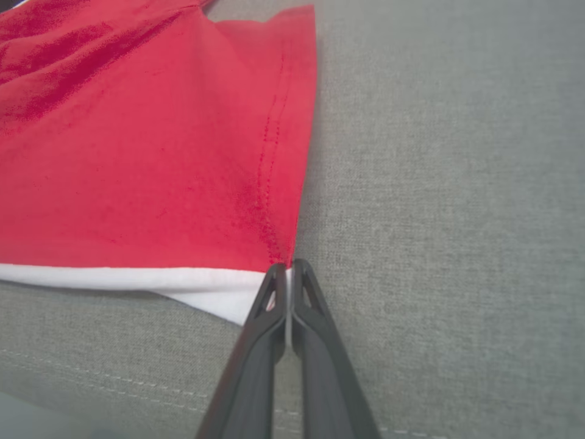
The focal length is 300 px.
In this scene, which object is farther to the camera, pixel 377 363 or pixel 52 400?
pixel 52 400

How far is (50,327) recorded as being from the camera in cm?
13.2

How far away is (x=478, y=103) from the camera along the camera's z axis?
0.124 m

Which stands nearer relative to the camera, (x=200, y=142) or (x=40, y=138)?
(x=200, y=142)

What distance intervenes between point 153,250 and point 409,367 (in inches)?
4.46

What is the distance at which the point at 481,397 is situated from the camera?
0.269ft

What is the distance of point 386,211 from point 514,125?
0.059 meters

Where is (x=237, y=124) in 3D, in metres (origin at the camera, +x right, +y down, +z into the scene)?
(-0.025, -0.043, 0.141)

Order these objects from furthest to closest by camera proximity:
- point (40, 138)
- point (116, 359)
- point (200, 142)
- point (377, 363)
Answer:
point (40, 138) > point (200, 142) > point (116, 359) > point (377, 363)

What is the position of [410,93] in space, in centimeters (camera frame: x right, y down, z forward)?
(5.0, -5.4, 13.4)

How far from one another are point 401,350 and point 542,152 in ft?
0.287

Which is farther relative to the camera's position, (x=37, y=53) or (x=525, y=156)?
(x=37, y=53)

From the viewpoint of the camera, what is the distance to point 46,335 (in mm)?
131

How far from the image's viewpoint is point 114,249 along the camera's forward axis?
5.52 inches

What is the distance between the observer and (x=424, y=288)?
0.099 metres

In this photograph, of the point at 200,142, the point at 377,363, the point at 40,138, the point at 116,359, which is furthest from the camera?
the point at 40,138

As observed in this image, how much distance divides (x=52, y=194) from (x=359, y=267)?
0.568 ft

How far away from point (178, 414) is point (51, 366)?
7.1cm

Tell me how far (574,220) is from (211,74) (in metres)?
0.165

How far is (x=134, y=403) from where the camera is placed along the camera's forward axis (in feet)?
0.343

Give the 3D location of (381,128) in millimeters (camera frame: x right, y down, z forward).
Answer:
(37, -37, 130)

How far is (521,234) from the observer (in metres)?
0.099

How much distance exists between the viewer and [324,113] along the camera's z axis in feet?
0.462
